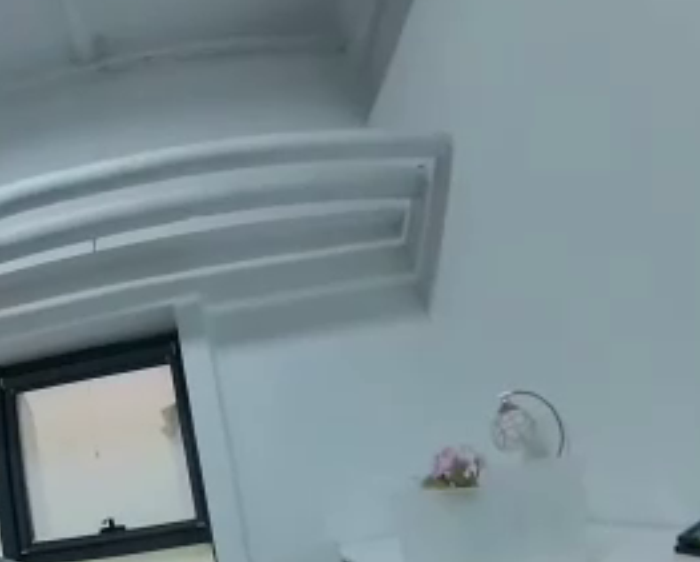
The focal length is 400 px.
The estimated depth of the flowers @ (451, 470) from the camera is 851 millimeters.
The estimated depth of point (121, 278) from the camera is 1473 millimeters.
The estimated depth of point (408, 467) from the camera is 1477 millimeters.
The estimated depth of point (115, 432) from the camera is 1417 millimeters.
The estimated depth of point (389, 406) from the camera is 1567 millimeters.
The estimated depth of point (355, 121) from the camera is 2065 millimeters.
